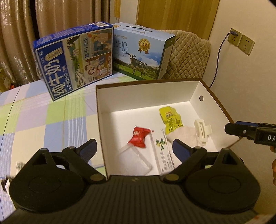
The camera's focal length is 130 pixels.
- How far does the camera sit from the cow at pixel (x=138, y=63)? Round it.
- ~48 cm
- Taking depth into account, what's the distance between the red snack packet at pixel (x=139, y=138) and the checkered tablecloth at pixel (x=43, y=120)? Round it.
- ~33 cm
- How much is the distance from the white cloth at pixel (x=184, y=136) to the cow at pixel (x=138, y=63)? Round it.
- ~32 cm
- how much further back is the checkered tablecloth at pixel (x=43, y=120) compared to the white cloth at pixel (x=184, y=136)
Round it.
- ~5 cm
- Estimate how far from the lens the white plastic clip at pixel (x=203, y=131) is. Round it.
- ~36 cm
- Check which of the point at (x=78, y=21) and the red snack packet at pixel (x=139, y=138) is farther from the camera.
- the point at (x=78, y=21)
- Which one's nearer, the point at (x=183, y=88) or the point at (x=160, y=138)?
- the point at (x=160, y=138)
